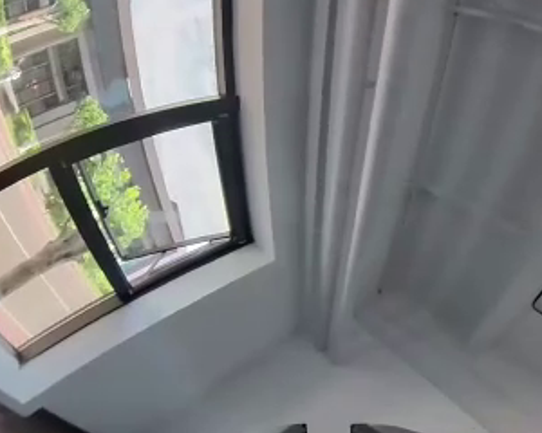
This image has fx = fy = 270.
1. Point (x=116, y=401) nearer to the lens than point (x=264, y=85)?
nope
2. Estimate depth: point (x=282, y=179). Use m.
approx. 1.49 metres
3. Could you tell me how far apart point (x=116, y=401) and point (x=407, y=110) really are in m?
approx. 2.62 metres
4. What's the spatial distance between point (x=355, y=116) and point (x=282, y=179) in m?
approx. 0.51 metres
